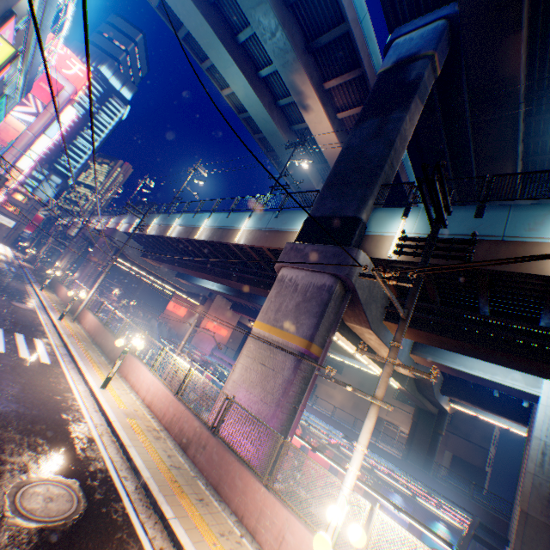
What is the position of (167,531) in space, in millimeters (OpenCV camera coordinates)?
(-2273, 5407, 5797)

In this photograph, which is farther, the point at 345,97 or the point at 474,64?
the point at 345,97

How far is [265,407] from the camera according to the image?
1001 cm

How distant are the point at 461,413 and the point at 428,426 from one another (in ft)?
40.4

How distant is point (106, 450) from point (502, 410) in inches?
1065

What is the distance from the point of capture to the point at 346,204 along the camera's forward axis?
12.8 meters

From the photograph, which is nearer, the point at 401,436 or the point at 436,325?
the point at 436,325

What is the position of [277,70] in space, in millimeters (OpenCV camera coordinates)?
(178, -16954, 22844)

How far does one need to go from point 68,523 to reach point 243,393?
641 centimetres

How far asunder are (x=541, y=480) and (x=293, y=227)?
1573cm

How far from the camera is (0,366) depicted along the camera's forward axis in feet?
30.0

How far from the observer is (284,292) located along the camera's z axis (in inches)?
481

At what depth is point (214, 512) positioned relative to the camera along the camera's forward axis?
6867mm

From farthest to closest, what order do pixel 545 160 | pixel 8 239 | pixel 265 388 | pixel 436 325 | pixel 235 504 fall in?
pixel 8 239, pixel 545 160, pixel 436 325, pixel 265 388, pixel 235 504

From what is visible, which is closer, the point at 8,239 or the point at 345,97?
the point at 345,97

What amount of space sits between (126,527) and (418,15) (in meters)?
26.7

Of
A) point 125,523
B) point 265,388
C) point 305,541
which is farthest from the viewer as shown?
point 265,388

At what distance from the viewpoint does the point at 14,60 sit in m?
8.23

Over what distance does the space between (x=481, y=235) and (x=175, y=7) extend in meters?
25.6

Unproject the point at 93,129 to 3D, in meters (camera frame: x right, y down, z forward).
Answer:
(-3.11, -2.49, 4.71)

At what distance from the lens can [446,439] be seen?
3916 centimetres

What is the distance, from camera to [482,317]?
10805 millimetres

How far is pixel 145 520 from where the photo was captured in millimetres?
5867
